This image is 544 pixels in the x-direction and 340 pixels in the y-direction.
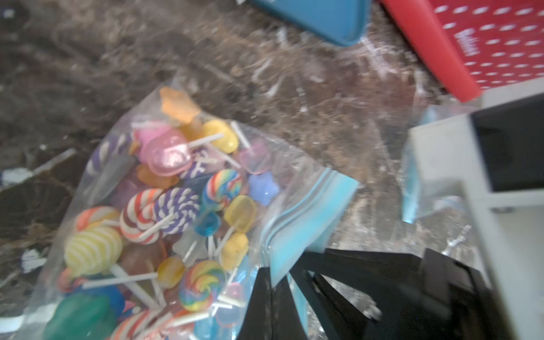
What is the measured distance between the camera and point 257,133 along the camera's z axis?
0.496 feet

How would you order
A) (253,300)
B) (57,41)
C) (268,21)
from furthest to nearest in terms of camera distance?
1. (268,21)
2. (57,41)
3. (253,300)

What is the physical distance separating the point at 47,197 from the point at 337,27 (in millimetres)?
243

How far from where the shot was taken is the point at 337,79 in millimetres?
194

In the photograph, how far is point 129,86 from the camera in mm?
110

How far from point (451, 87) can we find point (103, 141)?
1.358 feet

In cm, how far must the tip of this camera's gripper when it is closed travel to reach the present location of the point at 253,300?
2.4

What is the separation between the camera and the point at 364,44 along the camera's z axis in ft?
0.70

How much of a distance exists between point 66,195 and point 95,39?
3.13 inches

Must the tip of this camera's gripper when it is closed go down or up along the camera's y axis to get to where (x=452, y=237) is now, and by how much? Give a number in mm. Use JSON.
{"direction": "down", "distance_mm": 67}

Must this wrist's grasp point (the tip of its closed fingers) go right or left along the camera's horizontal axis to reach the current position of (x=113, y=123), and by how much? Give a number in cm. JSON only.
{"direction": "left", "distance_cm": 8.8}

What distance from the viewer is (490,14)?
191 millimetres

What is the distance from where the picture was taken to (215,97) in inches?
5.29

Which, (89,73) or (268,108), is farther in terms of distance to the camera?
(268,108)

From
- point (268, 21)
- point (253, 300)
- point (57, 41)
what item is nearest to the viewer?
point (253, 300)

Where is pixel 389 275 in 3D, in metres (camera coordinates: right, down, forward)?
(0.060, 0.050, 0.096)

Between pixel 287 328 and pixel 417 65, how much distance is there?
1.149 ft

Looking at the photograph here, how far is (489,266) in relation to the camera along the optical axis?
0.228 feet

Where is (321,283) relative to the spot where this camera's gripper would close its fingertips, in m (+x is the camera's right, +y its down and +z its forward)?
(0.037, 0.025, 0.041)

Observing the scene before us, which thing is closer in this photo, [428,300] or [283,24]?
[428,300]

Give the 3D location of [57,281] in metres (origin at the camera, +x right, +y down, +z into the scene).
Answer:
(-0.108, 0.053, 0.097)

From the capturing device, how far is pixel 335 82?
0.630ft

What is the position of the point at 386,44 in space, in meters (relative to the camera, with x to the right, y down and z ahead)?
(0.143, -0.144, 0.233)

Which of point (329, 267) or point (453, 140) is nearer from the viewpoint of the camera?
point (453, 140)

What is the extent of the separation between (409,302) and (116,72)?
18.4 cm

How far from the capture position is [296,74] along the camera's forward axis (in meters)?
0.17

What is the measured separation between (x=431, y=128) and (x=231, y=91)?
0.393 feet
